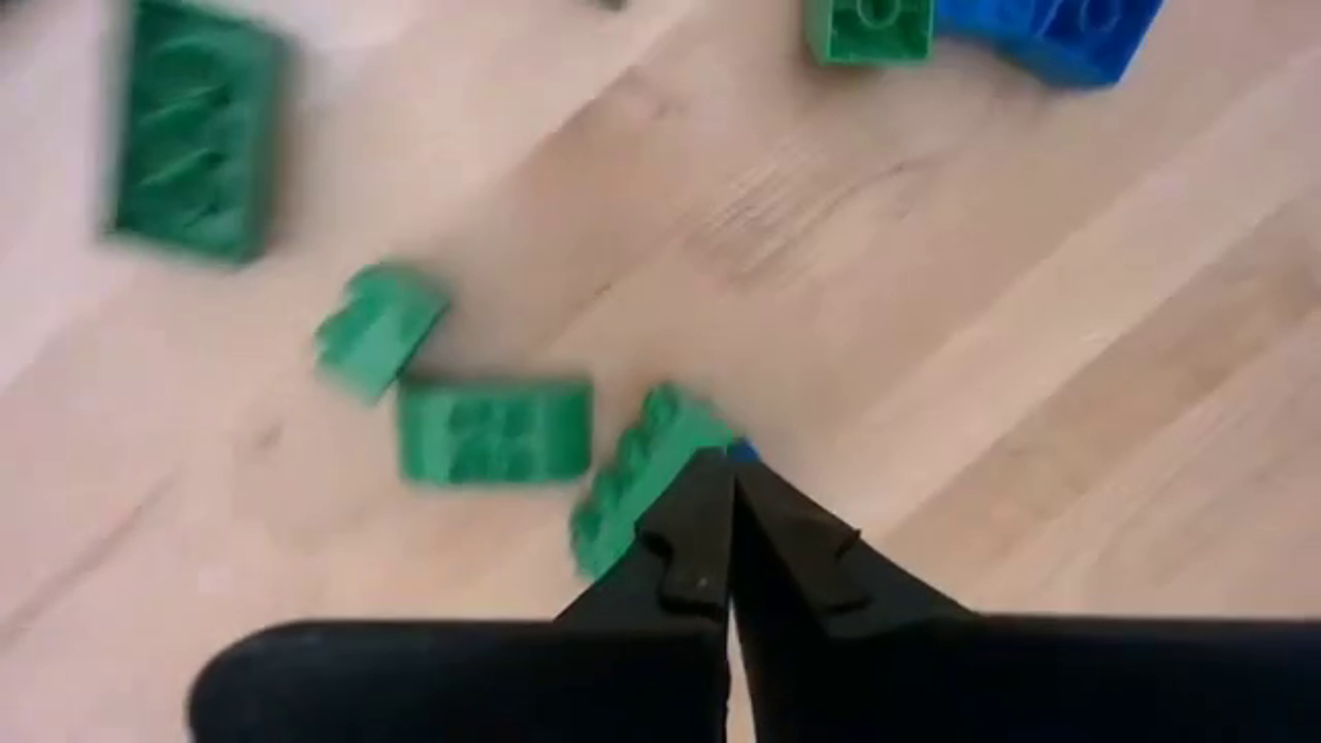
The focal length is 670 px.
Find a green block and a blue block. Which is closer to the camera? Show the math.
Green block: at (195, 174), depth ≈ 16.9 cm
Blue block: at (1080, 44), depth ≈ 19.6 cm
Compare the depths: 16.9 < 19.6
Closer to the camera: green block
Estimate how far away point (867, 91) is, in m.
0.208
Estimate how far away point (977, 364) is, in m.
0.241
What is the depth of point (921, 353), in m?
0.236
